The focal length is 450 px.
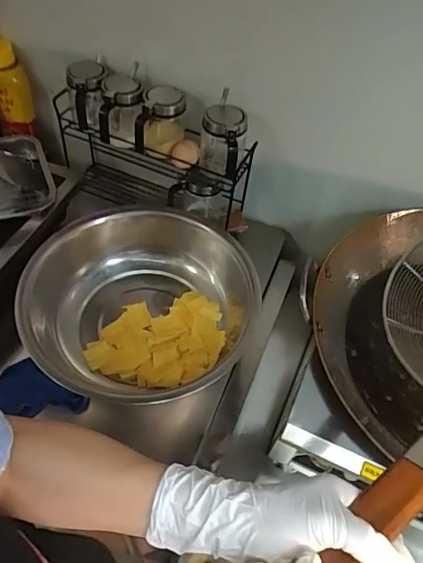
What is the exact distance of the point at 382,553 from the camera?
292 millimetres

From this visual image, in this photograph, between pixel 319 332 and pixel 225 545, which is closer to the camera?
pixel 225 545

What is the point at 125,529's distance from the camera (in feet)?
1.159

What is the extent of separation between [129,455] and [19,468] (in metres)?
0.085

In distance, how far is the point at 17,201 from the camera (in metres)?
0.778

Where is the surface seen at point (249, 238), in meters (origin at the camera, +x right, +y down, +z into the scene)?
(0.075, -0.085, 0.891)

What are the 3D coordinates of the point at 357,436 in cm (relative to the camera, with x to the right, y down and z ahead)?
(19.0, 20.3, 59.2)

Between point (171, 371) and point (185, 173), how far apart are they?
0.348m

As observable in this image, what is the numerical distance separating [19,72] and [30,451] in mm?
751

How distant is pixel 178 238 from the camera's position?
801 millimetres

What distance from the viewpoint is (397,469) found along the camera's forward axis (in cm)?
35.2

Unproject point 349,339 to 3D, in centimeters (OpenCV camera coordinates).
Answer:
(20.8, 8.7, 68.5)

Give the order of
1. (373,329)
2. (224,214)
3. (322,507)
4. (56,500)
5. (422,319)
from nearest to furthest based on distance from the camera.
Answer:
1. (322,507)
2. (56,500)
3. (422,319)
4. (373,329)
5. (224,214)

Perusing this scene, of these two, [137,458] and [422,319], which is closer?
[137,458]

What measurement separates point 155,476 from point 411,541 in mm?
597

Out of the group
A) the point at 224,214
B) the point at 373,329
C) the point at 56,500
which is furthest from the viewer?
the point at 224,214

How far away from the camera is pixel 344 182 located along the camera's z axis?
0.814m

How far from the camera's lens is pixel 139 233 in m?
0.809

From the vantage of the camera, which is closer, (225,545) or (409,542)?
(225,545)

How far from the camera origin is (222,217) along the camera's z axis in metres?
0.905

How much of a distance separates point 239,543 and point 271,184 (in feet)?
2.174

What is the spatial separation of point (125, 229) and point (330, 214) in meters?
0.397

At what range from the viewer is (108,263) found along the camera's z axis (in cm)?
79.3
